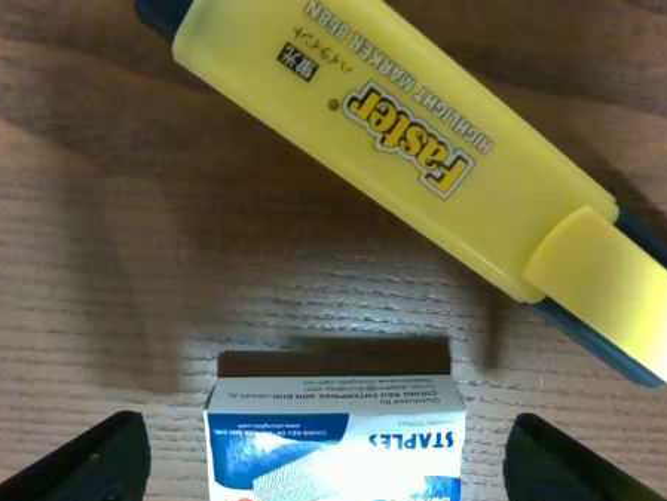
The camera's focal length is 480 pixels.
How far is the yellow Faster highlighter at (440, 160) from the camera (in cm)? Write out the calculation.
Physical span ≈ 2.4 cm
Endpoints: (401, 217), (489, 92)
Span in the image = √((489 − 401)² + (217 − 92)²) = 153 px
Depth = focal length × physical span / span in the image = 480 × 2.4 / 153 = 7.5 cm
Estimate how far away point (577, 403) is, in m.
0.11
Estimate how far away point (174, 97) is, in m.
0.09
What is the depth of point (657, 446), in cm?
11.6
